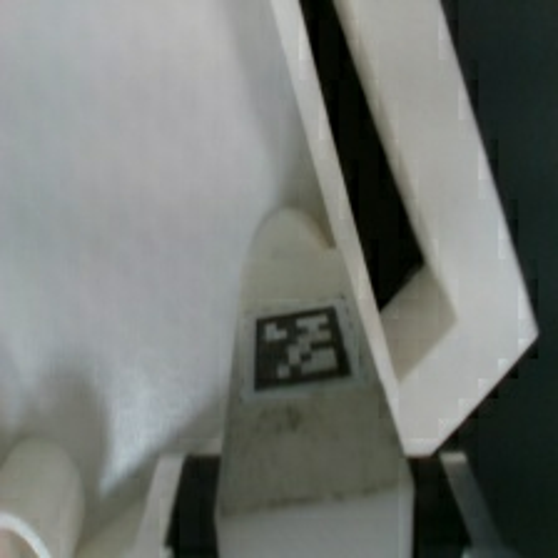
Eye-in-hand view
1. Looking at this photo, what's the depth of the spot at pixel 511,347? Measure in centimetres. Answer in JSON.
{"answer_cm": 13.3}
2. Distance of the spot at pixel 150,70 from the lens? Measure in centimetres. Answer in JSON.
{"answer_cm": 13.8}
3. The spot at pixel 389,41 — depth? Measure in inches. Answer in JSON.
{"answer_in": 4.4}
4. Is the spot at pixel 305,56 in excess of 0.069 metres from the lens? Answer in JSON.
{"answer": true}
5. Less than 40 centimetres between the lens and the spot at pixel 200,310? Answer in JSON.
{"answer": true}
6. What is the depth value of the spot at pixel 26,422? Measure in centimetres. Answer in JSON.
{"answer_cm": 15.1}
